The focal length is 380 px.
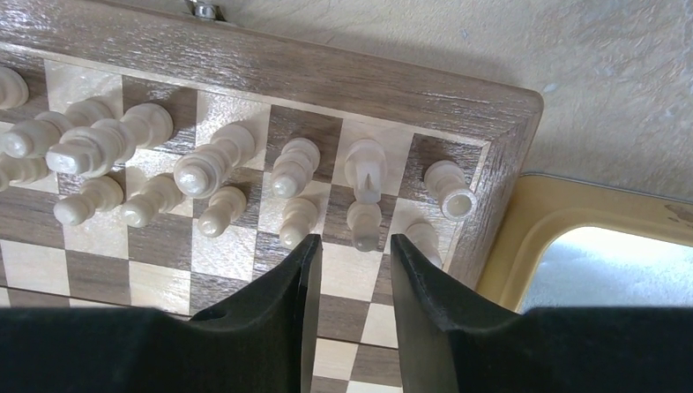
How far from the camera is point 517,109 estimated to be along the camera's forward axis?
0.158 metres

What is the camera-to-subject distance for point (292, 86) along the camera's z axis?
15.8 centimetres

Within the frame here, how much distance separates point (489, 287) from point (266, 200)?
0.114 metres

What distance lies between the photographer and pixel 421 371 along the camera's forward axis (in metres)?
0.074

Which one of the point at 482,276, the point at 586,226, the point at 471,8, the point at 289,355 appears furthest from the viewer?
the point at 482,276

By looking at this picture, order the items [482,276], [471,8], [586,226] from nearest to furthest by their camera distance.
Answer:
[586,226]
[471,8]
[482,276]

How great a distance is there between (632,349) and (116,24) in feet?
0.602

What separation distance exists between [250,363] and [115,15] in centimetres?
15.4

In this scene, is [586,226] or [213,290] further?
[213,290]

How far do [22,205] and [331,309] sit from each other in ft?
0.506

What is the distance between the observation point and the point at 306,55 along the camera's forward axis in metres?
0.153

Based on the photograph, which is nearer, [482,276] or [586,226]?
[586,226]

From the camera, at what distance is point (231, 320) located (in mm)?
70

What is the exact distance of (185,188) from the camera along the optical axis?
12.4cm

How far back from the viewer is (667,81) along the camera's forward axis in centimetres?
17.6

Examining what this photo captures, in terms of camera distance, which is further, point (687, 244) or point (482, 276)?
point (482, 276)

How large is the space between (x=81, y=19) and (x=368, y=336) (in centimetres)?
19.2

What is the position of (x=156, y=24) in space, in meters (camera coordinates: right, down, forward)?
(-0.074, -0.067, 0.151)

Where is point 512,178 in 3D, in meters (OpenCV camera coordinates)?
(0.075, -0.008, 0.170)

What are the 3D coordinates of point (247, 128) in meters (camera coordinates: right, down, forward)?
(-0.042, -0.029, 0.165)

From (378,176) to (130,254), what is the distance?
135 mm

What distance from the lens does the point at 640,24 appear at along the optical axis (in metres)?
0.167

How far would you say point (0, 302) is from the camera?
0.667 ft
